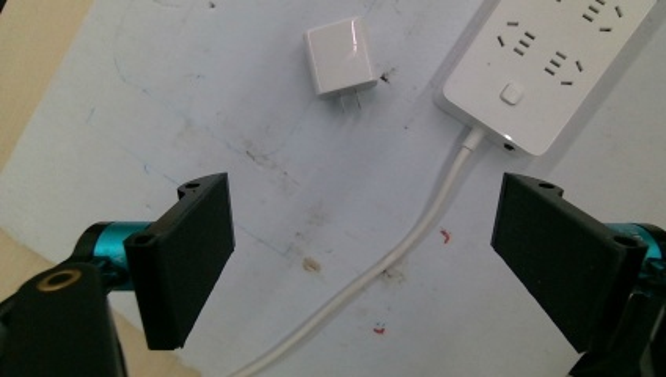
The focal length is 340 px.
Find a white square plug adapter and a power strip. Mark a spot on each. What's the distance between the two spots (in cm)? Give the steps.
White square plug adapter: pixel (336, 41), depth ≈ 24.3 cm
Power strip: pixel (542, 49), depth ≈ 23.2 cm
Gap in the image plane ≈ 14.1 cm
Depth gap = 24.3 - 23.2 = 1.1 cm
Total distance = √(gap in the image plane² + depth gap²) = √(14.1² + 1.1²) = 14.1 cm
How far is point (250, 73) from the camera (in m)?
0.278
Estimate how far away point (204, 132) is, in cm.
28.4
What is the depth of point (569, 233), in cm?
7.8
